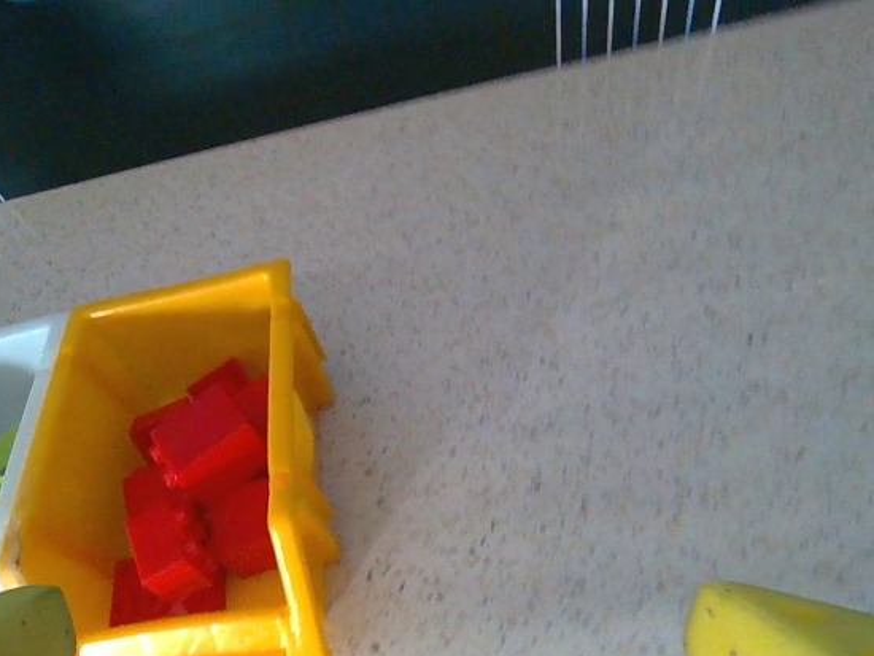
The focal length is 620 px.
Q: how far are the fingertips from the yellow-orange bin at (304, 524), in millimetres?
150 millimeters.
